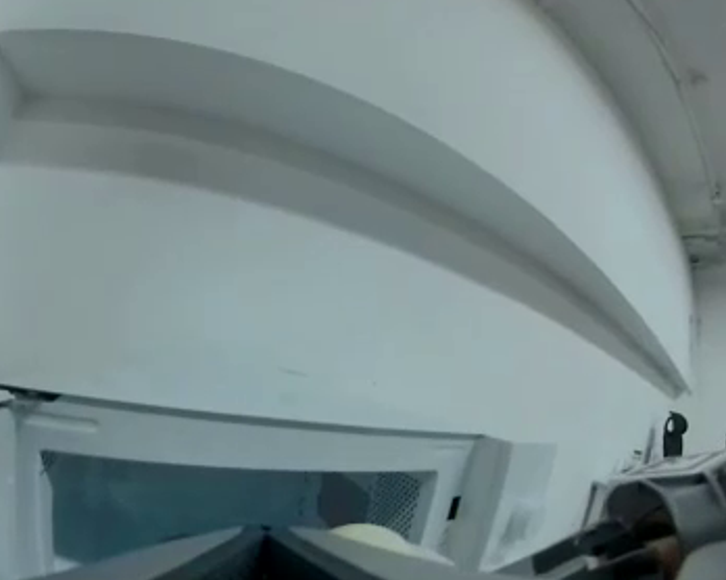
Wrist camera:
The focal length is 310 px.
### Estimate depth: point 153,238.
17.0 inches

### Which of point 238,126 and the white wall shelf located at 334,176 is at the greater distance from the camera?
the white wall shelf located at 334,176

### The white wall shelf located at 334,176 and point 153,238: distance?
14.5 inches

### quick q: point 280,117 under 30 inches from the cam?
yes

